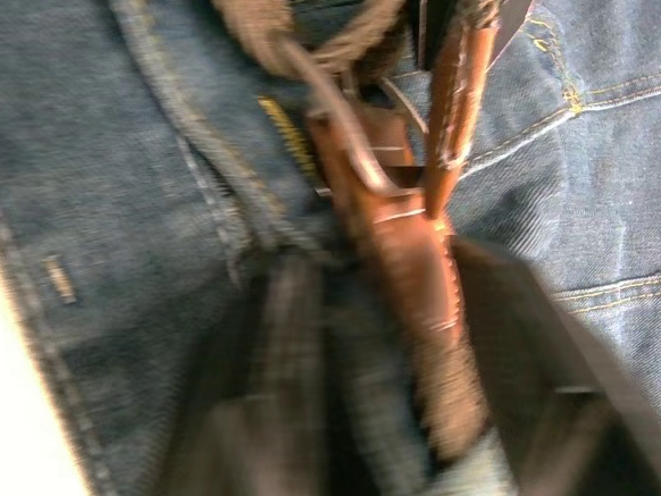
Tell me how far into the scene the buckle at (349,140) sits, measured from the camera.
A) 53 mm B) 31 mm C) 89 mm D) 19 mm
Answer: C
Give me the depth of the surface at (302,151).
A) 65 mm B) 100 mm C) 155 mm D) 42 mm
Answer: B
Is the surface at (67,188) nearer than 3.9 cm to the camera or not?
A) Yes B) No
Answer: B
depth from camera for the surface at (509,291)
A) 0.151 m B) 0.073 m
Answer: B
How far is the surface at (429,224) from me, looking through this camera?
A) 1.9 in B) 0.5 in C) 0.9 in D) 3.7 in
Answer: D
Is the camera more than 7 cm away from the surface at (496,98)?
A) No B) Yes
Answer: B
